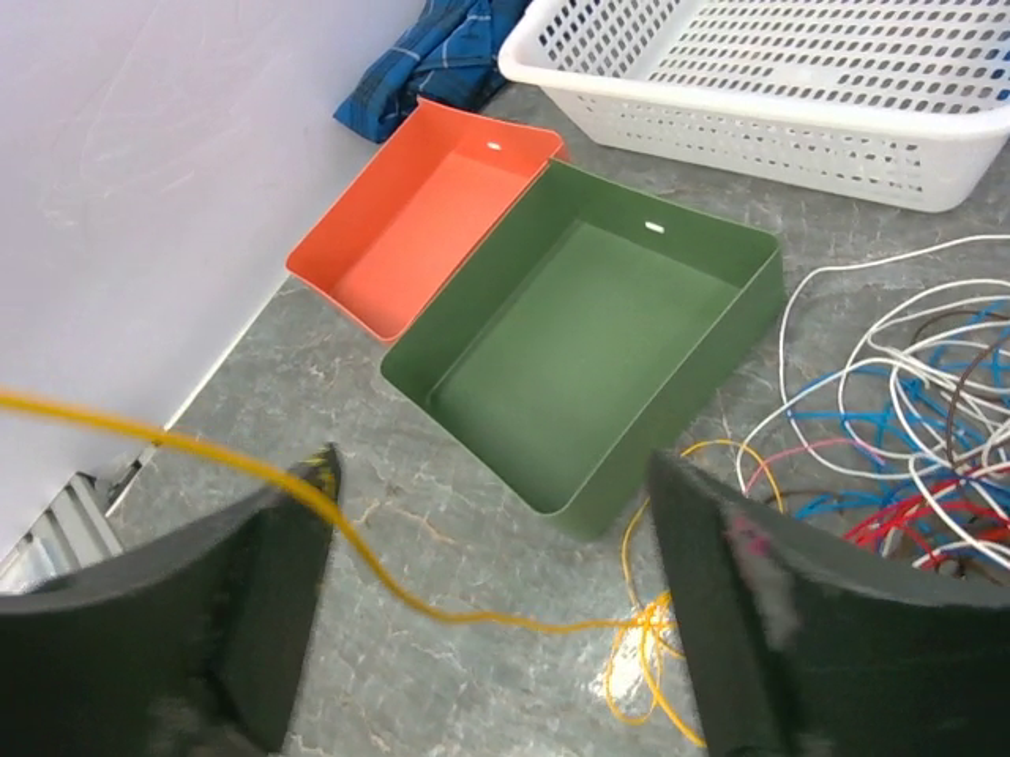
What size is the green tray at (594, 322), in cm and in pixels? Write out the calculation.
Actual span ≈ 20.8 cm
Edge pixels: (481, 460), (683, 209)
Span in the image = √((683 − 481)² + (460 − 209)²) = 322 px
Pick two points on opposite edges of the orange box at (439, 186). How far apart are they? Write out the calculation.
Actual span ≈ 22.3 cm
Edge pixels: (333, 302), (500, 121)
Span in the image = √((500 − 333)² + (302 − 121)²) = 246 px
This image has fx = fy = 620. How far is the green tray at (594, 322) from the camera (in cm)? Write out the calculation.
Depth = focal length × actual span ÷ span in the image = 620 × 20.8 ÷ 322 = 40.0 cm
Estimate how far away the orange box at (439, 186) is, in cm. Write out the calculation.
Depth = focal length × actual span ÷ span in the image = 620 × 22.3 ÷ 246 = 56.2 cm
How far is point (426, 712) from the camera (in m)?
0.360
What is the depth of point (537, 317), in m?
0.460
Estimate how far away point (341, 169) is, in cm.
72.3
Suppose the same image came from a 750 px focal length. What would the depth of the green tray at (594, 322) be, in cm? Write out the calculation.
Depth = focal length × actual span ÷ span in the image = 750 × 20.8 ÷ 322 = 48.4 cm
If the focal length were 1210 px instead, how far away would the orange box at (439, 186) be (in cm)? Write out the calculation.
Depth = focal length × actual span ÷ span in the image = 1210 × 22.3 ÷ 246 = 109.7 cm
